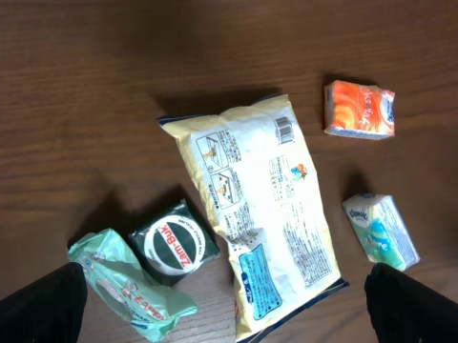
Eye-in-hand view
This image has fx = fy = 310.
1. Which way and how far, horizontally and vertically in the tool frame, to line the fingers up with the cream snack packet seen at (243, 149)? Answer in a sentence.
To line the gripper up with the cream snack packet seen at (243, 149) in its own frame, it should move 17 mm right and 27 mm down.
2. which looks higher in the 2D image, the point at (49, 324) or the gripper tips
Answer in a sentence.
In the 2D image, the gripper tips appear higher than the point at (49, 324).
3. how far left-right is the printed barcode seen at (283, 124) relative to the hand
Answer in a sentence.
The left/right displacement of the printed barcode seen at (283, 124) relative to the tool tip is 55 mm right.
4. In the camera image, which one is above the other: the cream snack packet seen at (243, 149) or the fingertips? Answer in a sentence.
In the camera image, the cream snack packet seen at (243, 149) is above the fingertips.
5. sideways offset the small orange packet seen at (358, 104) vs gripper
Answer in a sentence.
In the left-right direction, the small orange packet seen at (358, 104) is displaced from the claw by 136 mm right.
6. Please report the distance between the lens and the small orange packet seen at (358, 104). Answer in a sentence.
The depth of the small orange packet seen at (358, 104) is 312 mm.
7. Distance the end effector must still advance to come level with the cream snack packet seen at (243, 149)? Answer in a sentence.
For the fingertips to be even with the cream snack packet seen at (243, 149), the arm must advance 175 mm.
